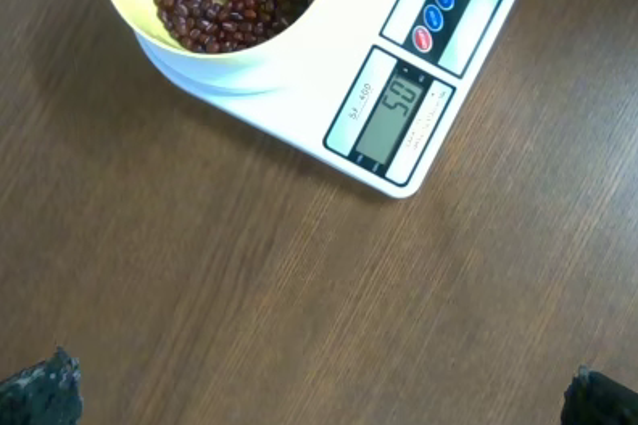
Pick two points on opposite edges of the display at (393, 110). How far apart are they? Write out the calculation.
Physical size ≈ 5.1 cm
Edge pixels: (370, 158), (409, 81)
Size in pixels = √((409 − 370)² + (158 − 81)²) = 86 px
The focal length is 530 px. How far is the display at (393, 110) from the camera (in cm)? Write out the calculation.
Depth = focal length × physical size / size in pixels = 530 × 5.1 / 86 = 31.4 cm
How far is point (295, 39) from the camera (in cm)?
28.7
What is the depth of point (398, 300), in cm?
31.5
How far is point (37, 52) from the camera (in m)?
0.34
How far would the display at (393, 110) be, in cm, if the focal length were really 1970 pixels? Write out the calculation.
Depth = focal length × physical size / size in pixels = 1970 × 5.1 / 86 = 116.8 cm
